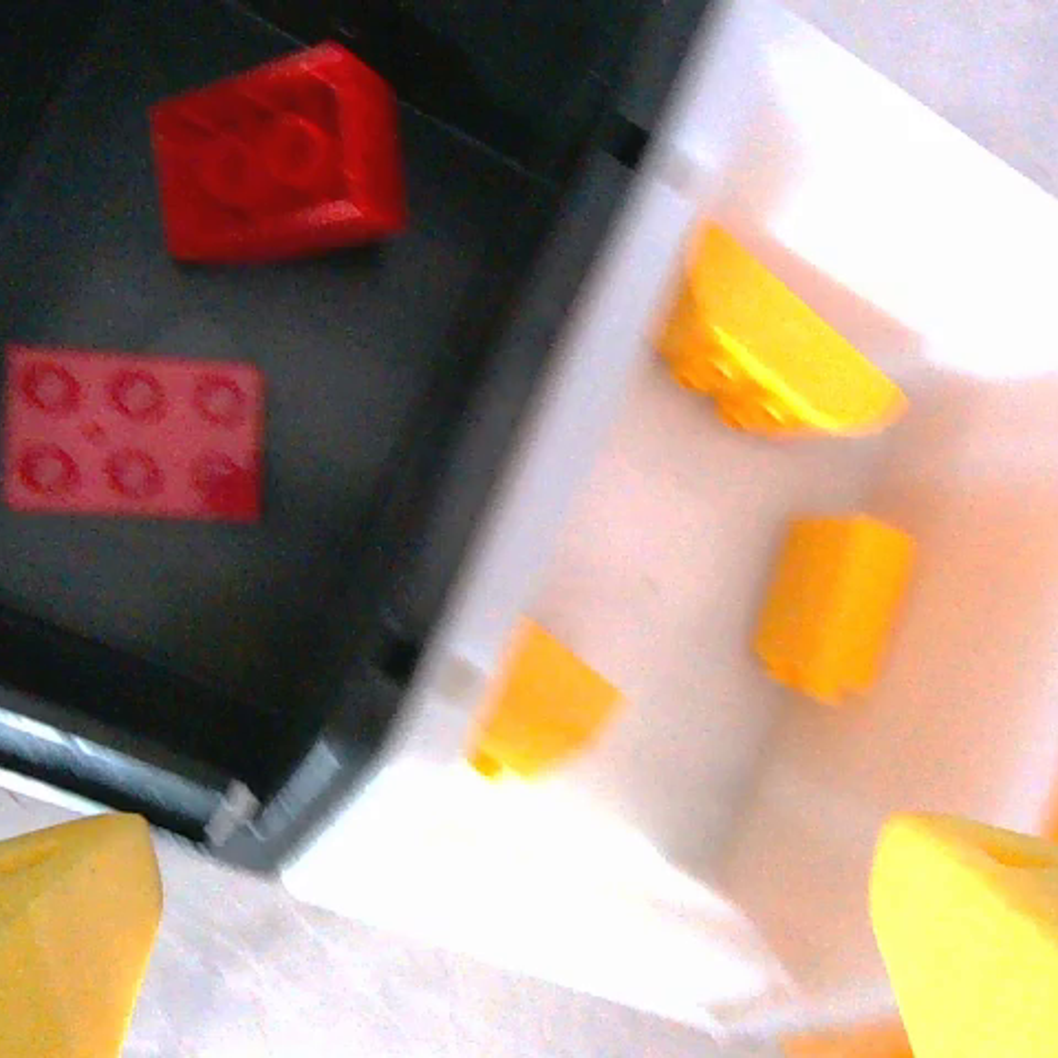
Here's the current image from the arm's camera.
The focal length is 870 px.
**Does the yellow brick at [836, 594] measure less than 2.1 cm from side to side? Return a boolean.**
False

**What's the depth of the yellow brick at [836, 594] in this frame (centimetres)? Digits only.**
20.5

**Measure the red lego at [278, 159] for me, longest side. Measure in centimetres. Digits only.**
5.3

